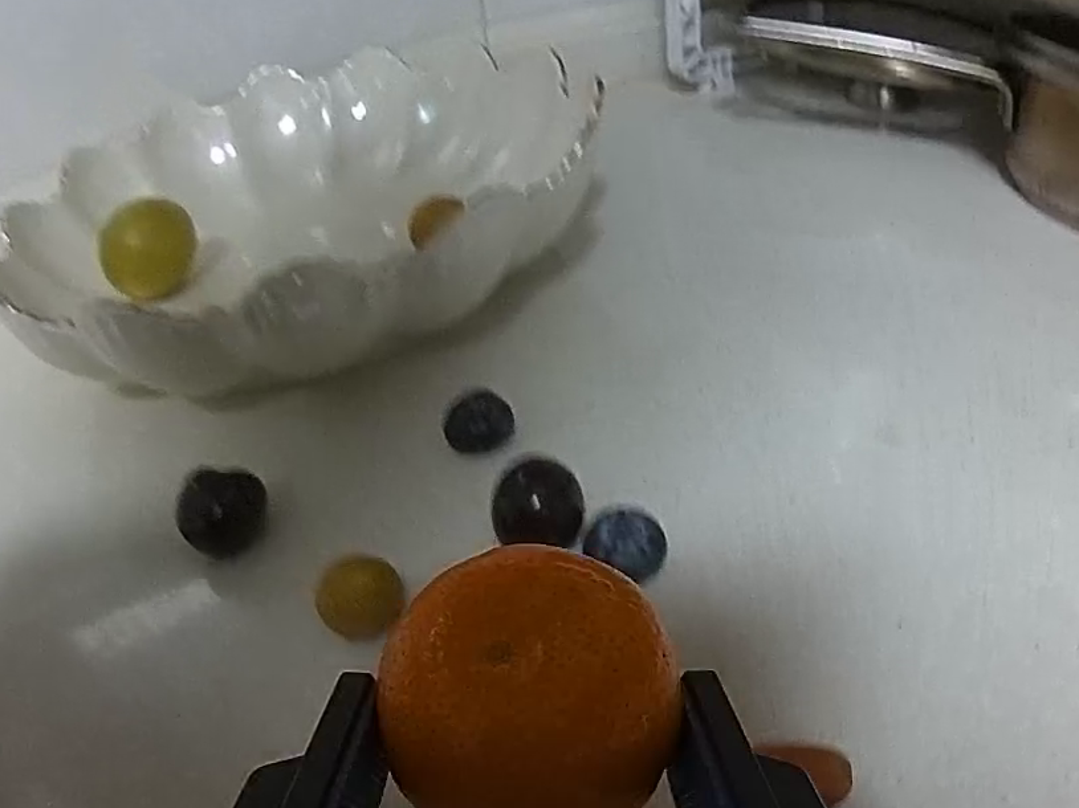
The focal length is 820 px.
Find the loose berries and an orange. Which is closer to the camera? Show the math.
Loose berries: at (538, 500), depth ≈ 21.6 cm
Orange: at (529, 702), depth ≈ 10.2 cm
Depths: 10.2 < 21.6
Answer: orange
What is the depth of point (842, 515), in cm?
22.7
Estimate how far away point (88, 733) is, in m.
0.20
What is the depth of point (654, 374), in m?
0.29
